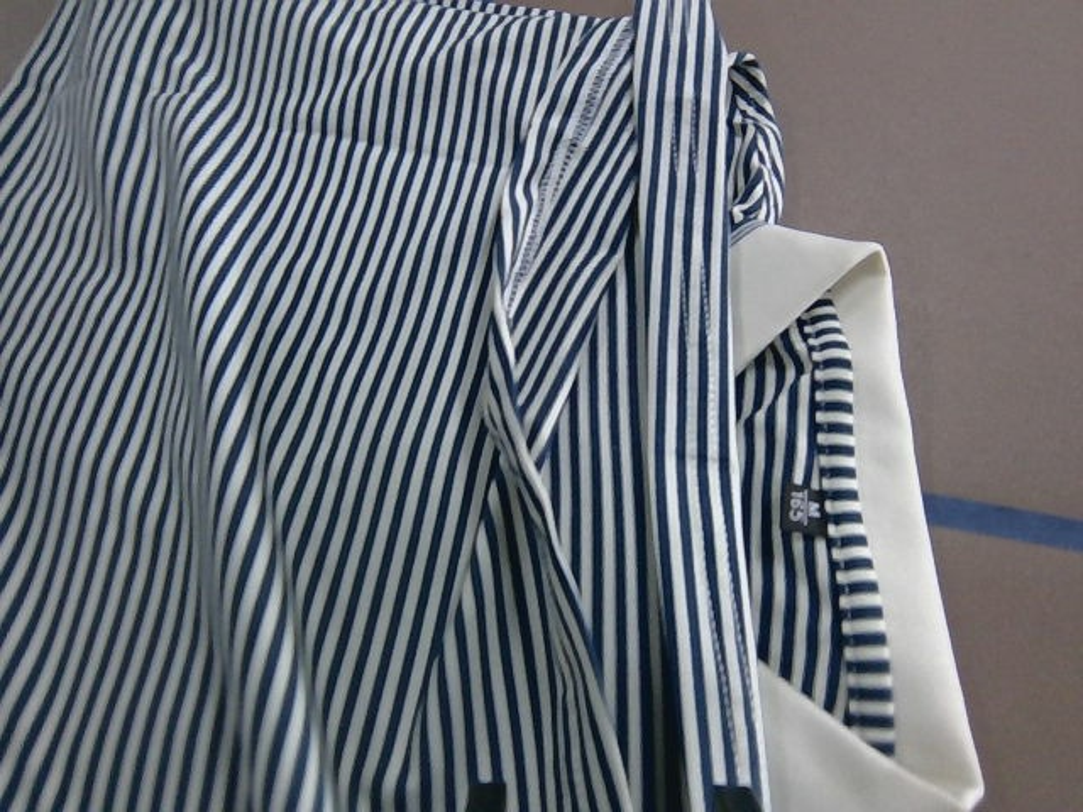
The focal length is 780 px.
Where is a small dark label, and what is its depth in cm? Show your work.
Pixel: (802, 503)
Edge pixels: (804, 486), (804, 533)
Span in the image = 533 - 486 = 47 px
True span ≈ 1.3 cm
Depth = focal length × true span / span in the image = 780 × 1.3 / 47 = 21.6 cm
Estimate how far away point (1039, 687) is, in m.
0.209
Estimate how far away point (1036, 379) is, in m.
0.249
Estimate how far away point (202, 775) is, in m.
0.196
